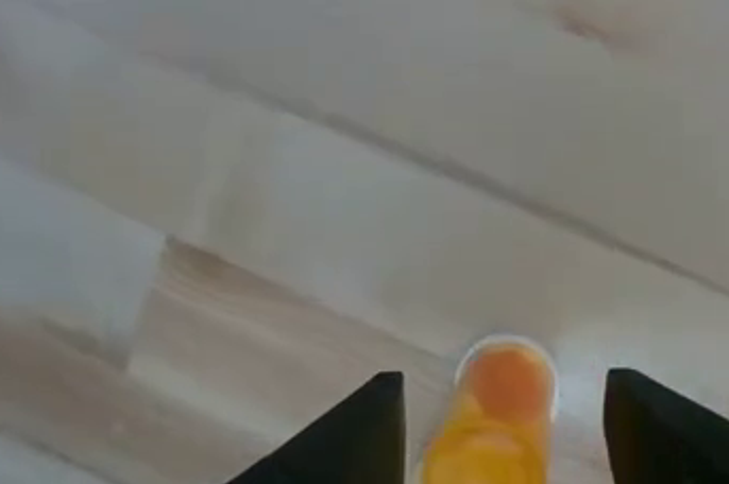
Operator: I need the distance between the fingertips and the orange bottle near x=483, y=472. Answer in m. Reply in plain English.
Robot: The gap is 0.02 metres.
